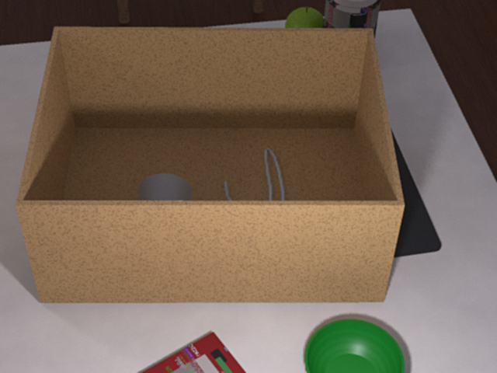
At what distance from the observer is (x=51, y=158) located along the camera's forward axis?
1.075 metres

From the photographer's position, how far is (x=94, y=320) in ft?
3.378

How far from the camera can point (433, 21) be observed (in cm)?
253.7

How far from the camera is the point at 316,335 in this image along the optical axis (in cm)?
98.0

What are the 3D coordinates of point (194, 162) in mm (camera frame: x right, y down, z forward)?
(-72, -33, 1199)

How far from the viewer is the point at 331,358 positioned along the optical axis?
99.5 cm

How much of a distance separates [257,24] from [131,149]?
0.338 metres

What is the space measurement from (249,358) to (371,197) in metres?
0.254

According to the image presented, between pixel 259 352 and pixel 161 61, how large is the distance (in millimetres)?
400

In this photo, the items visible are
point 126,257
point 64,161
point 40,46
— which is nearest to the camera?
point 126,257

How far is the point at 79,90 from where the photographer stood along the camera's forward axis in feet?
3.908

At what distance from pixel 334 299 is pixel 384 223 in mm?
142

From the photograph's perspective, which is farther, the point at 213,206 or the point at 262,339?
the point at 262,339

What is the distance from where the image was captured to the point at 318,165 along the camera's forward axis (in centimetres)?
119.8

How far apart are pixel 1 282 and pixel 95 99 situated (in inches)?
11.16

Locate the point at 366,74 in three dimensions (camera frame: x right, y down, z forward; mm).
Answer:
(150, -142, 1145)

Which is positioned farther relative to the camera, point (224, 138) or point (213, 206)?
point (224, 138)

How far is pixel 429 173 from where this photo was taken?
120.0 cm

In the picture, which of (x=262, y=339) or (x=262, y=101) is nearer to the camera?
(x=262, y=339)

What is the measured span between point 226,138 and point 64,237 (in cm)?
34.3

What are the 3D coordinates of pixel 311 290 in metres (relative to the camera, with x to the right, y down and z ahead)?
(0.072, 0.119, 1.031)

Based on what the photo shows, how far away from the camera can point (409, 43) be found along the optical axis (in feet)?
4.565

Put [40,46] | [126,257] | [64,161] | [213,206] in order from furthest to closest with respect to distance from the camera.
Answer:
[40,46] > [64,161] > [126,257] > [213,206]
